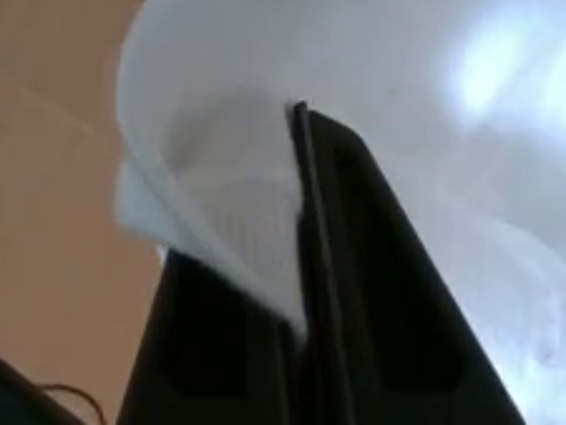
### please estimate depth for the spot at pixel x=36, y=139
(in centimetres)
163.3

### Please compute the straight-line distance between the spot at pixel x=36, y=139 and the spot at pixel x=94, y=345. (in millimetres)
450

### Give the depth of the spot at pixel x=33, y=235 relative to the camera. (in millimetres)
1570

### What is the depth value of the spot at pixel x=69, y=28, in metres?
1.697

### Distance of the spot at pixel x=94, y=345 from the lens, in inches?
57.9

